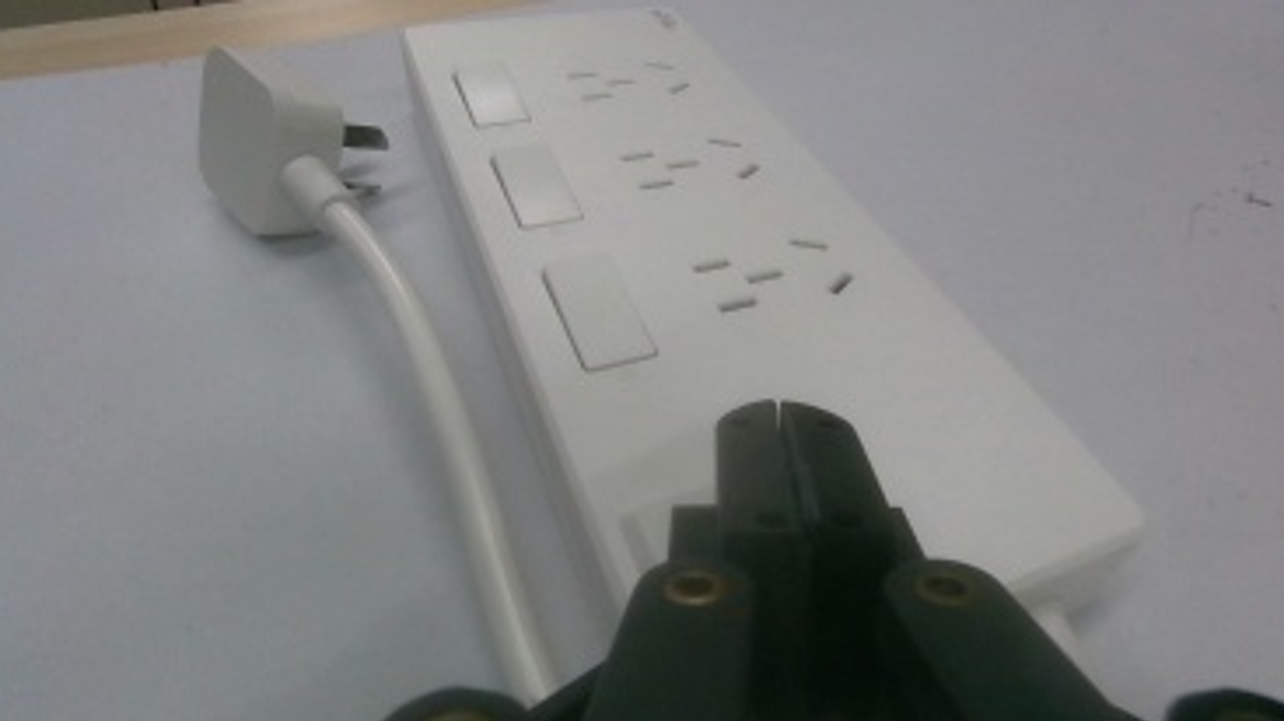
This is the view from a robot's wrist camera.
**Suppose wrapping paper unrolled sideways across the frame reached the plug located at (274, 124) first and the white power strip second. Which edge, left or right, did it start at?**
left

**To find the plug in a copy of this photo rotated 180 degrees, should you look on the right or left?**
right

